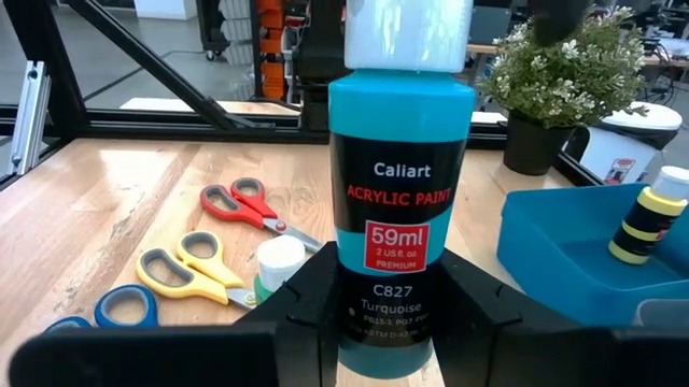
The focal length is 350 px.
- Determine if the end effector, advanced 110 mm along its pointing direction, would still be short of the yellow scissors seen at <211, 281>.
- yes
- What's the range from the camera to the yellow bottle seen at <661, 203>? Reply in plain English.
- Roughly 315 mm.
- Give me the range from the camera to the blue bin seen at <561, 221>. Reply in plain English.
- About 361 mm from the camera.
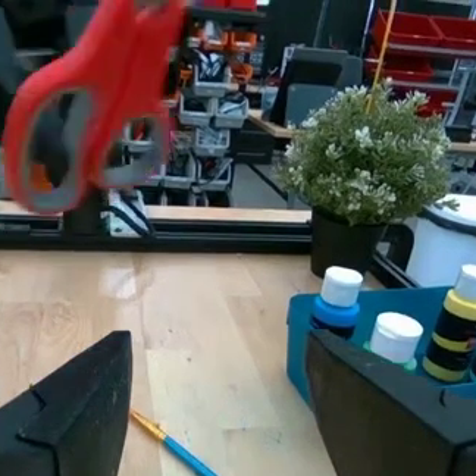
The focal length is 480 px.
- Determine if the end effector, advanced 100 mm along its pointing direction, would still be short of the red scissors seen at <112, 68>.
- no
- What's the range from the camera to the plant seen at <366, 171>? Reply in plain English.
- Roughly 470 mm.
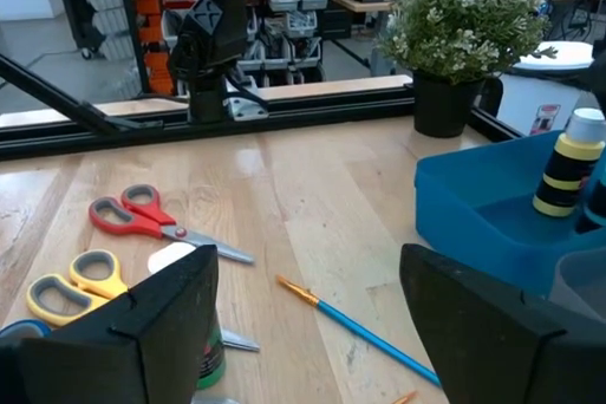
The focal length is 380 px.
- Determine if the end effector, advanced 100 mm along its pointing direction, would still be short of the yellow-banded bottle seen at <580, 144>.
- yes
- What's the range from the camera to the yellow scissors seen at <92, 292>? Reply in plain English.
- Roughly 304 mm.
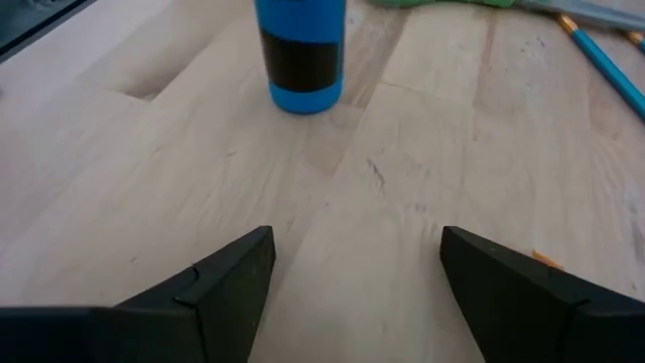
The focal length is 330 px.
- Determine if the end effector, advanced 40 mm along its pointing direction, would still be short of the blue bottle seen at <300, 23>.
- no
